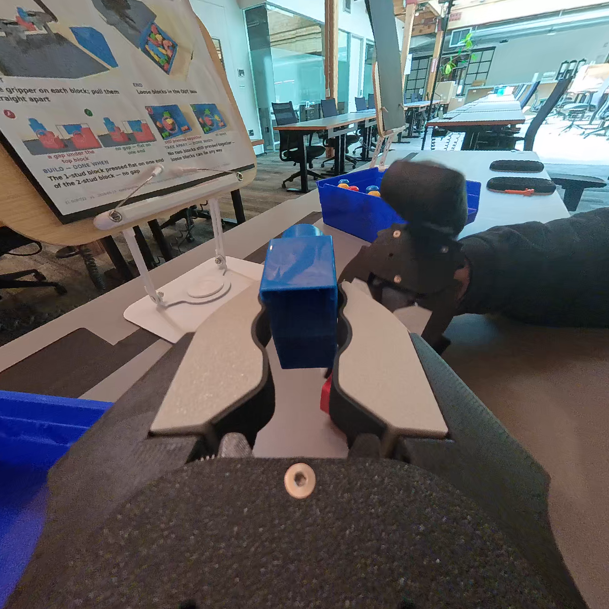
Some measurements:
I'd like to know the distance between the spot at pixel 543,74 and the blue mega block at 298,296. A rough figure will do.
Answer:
753 cm
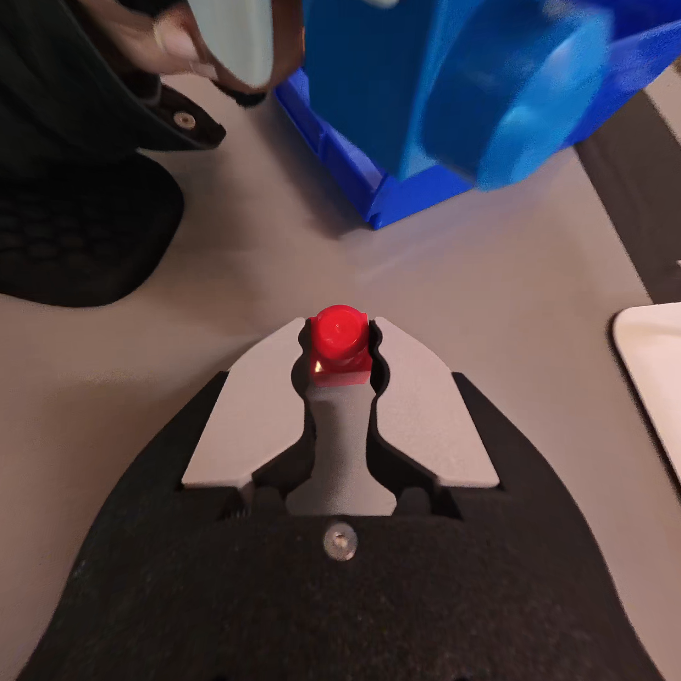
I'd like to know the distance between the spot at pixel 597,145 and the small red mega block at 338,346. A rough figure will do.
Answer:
38 cm
